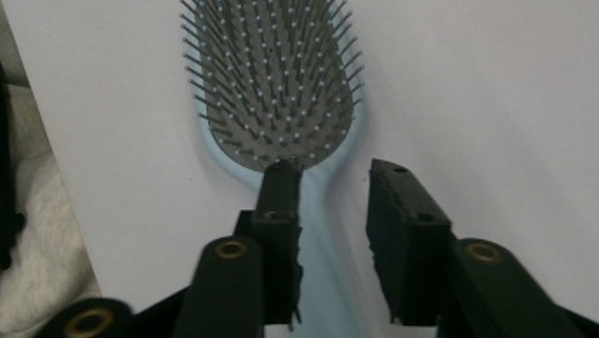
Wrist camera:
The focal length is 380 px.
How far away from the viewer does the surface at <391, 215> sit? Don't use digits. Eight centimetres.
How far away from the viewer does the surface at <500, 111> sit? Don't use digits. Eighteen centimetres.
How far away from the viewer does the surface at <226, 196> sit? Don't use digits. Seventeen centimetres.
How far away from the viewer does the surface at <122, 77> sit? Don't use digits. Eighteen centimetres.
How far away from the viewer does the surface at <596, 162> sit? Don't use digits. Seventeen centimetres.
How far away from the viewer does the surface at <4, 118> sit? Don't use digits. Twenty-four centimetres.
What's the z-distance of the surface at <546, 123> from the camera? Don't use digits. Seventeen centimetres.
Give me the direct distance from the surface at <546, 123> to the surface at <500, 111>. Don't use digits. Two centimetres.
